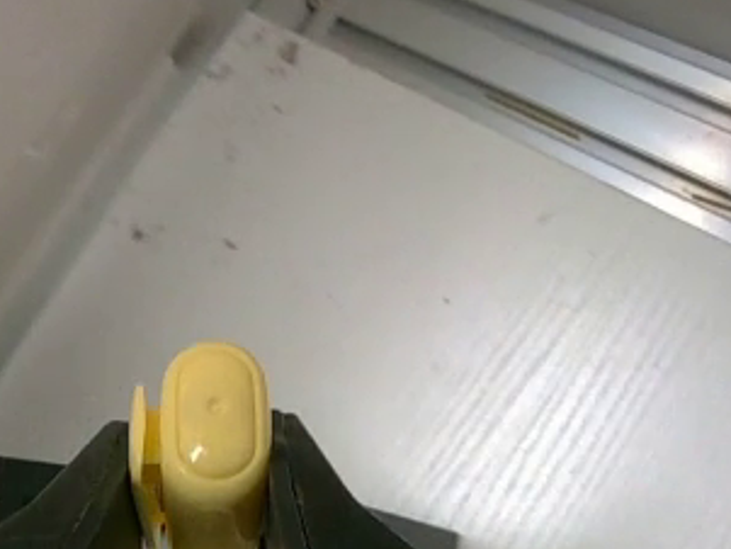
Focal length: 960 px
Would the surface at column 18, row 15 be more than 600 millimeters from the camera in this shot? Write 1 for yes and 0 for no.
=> 0
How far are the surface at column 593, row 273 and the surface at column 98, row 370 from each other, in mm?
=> 205 millimeters
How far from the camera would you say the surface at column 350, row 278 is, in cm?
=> 38.3 centimeters
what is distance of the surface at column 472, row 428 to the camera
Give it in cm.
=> 35.2 centimeters
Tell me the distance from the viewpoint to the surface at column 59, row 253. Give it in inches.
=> 16.8 inches
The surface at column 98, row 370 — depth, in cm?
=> 40.2 centimeters
